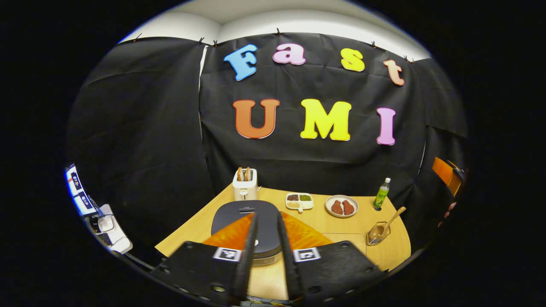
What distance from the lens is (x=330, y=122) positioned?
0.77 m

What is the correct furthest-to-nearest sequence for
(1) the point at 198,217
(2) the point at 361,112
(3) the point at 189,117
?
(3) the point at 189,117, (2) the point at 361,112, (1) the point at 198,217

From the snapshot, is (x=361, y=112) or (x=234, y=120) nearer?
(x=361, y=112)

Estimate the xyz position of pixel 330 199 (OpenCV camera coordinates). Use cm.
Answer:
(33.5, 28.6, 70.0)

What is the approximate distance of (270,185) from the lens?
3.198 ft

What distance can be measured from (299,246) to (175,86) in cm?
108.5

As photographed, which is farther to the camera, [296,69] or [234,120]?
[234,120]

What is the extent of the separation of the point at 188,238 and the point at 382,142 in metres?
1.21

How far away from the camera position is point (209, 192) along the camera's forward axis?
41.74 inches

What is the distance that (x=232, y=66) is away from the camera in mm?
768

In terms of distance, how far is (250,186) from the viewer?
62.5cm

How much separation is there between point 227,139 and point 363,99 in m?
0.99

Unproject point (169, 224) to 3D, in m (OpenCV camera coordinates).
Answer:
(-0.810, 0.618, 0.702)

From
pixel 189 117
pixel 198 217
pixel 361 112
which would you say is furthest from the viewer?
pixel 189 117

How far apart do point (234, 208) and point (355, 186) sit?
0.80m

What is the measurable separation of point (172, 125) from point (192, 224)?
0.71m

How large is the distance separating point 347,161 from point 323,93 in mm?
512

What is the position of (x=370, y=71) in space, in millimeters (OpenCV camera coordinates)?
(664, -646, 566)

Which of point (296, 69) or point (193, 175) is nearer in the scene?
point (296, 69)

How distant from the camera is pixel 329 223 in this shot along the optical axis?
1.705 feet

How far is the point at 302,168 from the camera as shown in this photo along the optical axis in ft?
2.93

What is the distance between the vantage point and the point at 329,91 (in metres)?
0.72

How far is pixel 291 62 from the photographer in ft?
2.27
